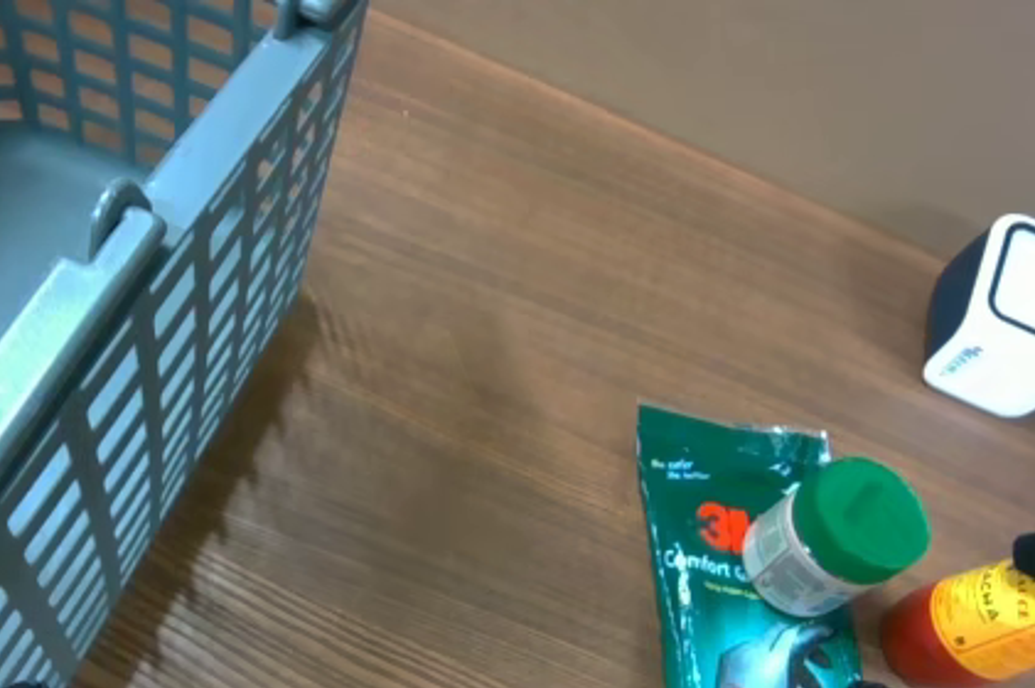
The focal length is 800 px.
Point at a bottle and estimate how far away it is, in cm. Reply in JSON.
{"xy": [982, 625], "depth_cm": 42.4}
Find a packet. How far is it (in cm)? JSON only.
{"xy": [758, 664], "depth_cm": 44.8}
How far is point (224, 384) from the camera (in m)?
0.388
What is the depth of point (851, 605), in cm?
49.8
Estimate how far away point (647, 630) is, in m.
0.461
